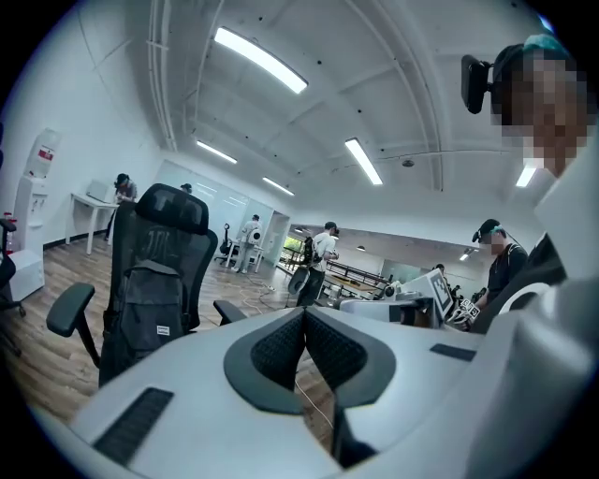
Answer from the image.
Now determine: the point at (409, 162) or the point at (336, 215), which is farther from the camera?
The point at (336, 215)

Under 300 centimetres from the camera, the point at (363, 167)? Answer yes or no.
Yes

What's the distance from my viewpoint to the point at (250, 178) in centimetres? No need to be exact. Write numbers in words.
Four hundred eighty centimetres

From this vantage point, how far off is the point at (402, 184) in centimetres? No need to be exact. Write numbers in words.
Three hundred sixteen centimetres

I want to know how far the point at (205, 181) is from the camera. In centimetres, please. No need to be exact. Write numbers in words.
Four hundred one centimetres

